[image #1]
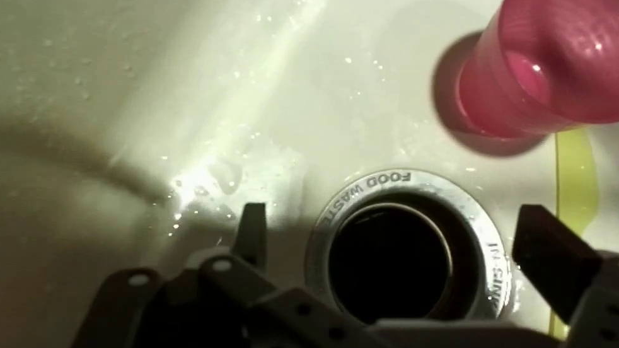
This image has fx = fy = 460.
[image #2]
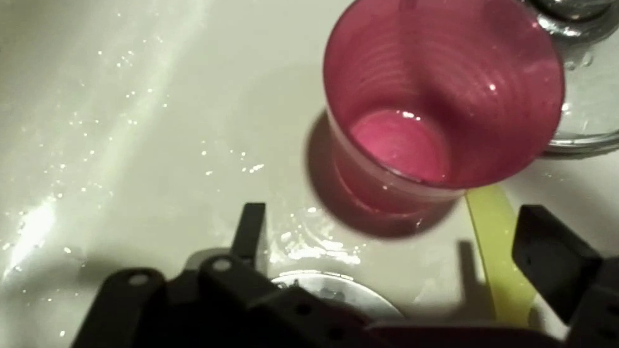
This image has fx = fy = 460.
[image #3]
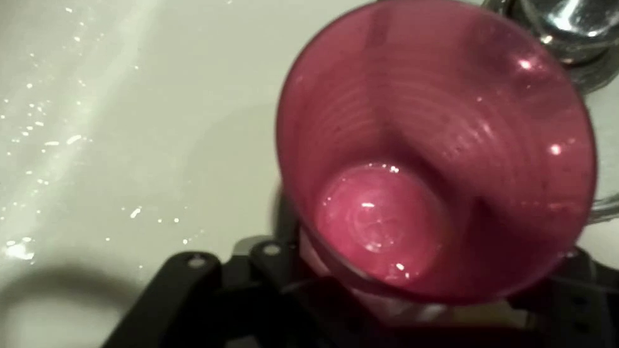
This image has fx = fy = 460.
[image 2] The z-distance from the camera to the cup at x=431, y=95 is 0.213 m.
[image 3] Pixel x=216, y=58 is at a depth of 0.213 m.
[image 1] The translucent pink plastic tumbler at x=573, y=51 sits 0.250 m from the camera.
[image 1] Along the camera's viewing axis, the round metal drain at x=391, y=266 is 0.259 m out.
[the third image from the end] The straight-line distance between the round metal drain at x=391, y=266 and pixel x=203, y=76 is 0.152 m.
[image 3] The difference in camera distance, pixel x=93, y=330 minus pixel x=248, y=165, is -0.028 m.
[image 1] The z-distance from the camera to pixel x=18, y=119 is 0.256 m.
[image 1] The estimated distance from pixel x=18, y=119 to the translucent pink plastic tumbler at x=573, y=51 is 0.305 m.
